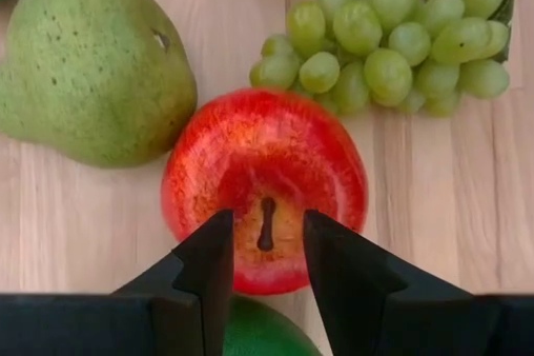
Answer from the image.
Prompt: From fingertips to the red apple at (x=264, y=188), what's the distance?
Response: The gap is 0.5 inches.

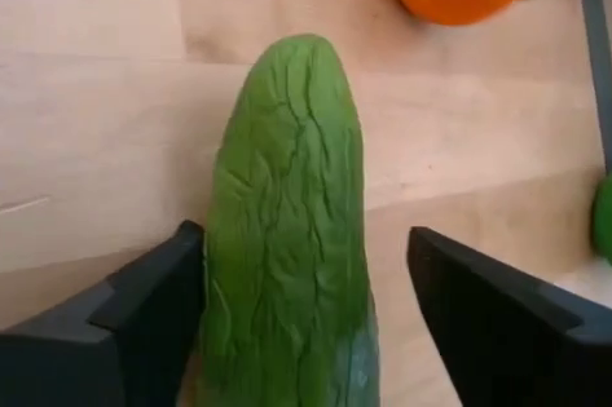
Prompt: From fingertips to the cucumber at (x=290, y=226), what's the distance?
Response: The gap is 1.2 inches.

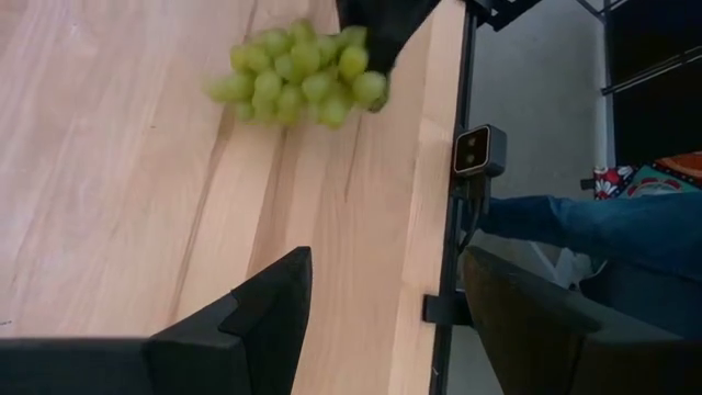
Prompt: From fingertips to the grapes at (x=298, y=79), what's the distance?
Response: The gap is 7.3 inches.

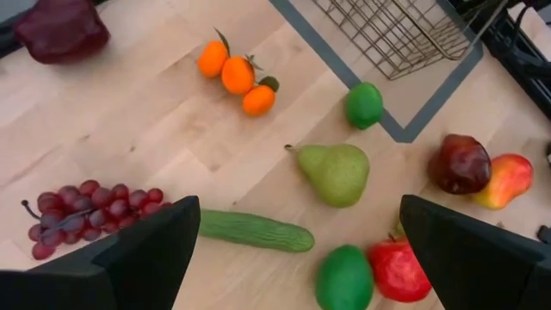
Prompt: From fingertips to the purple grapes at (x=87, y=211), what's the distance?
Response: The gap is 10.0 inches.

